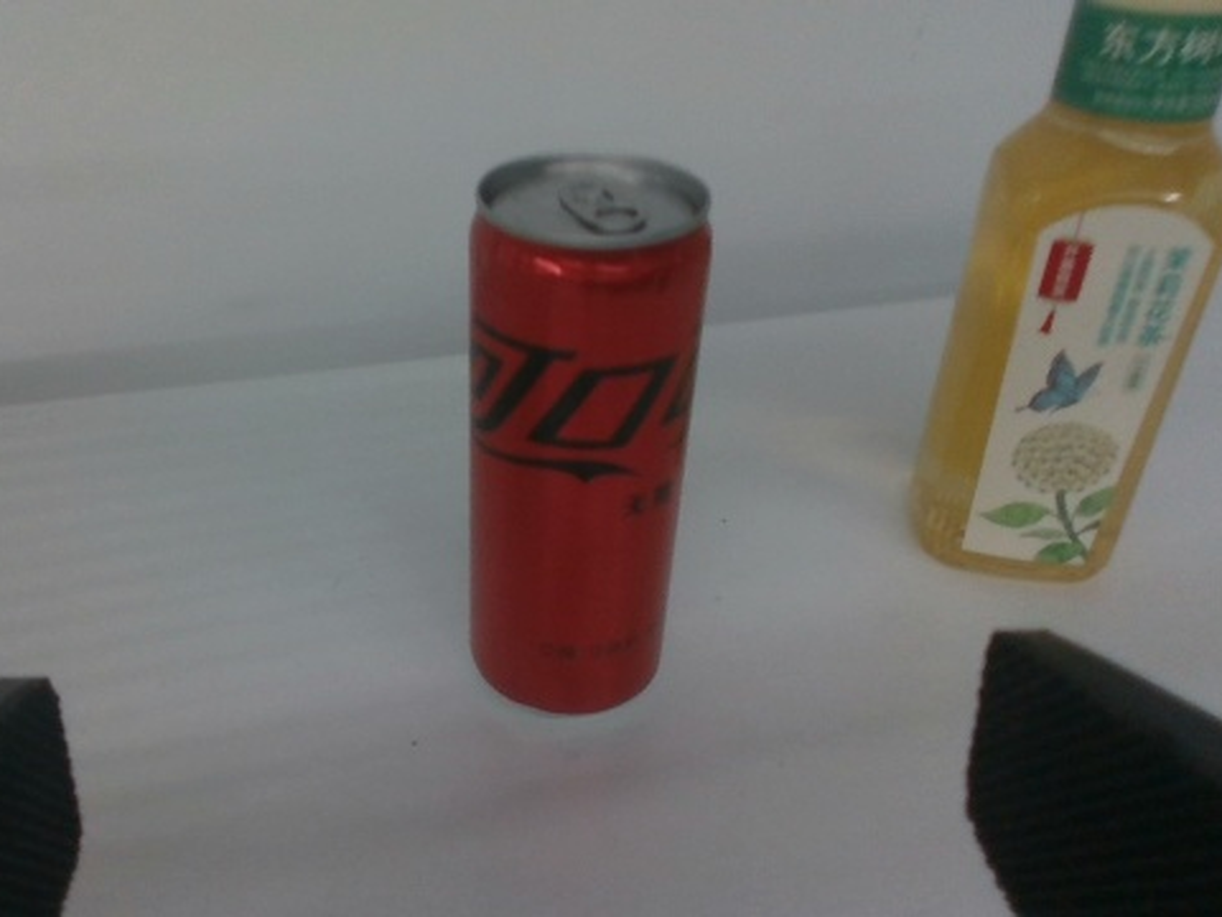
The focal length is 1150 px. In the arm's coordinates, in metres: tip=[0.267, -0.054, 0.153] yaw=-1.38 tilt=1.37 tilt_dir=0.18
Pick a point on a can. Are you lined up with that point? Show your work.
Can: pixel (584, 434)
Where the gripper would land, going straight down: below the image
Error right in the image ≈ 0.024 m
Error up in the image ≈ 0.145 m
Image right, in the arm's axes = (cos(yaw), sin(yaw)) = (cos(-1.38), sin(-1.38)) = (0.190, -0.982)
Image up, in the arm's axes = (-sin(yaw), cos(yaw)) = (0.982, 0.190)
Move = error right * image right + error up * image up = 0.024 * (0.190, -0.982) + 0.145 * (0.982, 0.190) = (0.147, 0.004) m
Target = tip + move = (0.267, -0.054) + (0.147, 0.004) = (0.414, -0.050) m
Distance to move = sqrt(0.147^2 + 0.004^2) = 0.147 m
Lined up (within 0.02 m)? 0.147 >= 0.02, so no
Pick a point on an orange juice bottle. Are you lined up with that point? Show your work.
Orange juice bottle: pixel (1075, 304)
Where the gripper would land, going straight down: below the image
Error right in the image ≈ 0.164 m
Error up in the image ≈ 0.203 m
Image right, in the arm's axes = (cos(yaw), sin(yaw)) = (cos(-1.38), sin(-1.38)) = (0.190, -0.982)
Image up, in the arm's axes = (-sin(yaw), cos(yaw)) = (0.982, 0.190)
Move = error right * image right + error up * image up = 0.164 * (0.190, -0.982) + 0.203 * (0.982, 0.190) = (0.231, -0.122) m
Target = tip + move = (0.267, -0.054) + (0.231, -0.122) = (0.498, -0.176) m
Distance to move = sqrt(0.231^2 + (-0.122)^2) = 0.261 m
Lined up (within 0.02 m)? 0.261 >= 0.02, so no
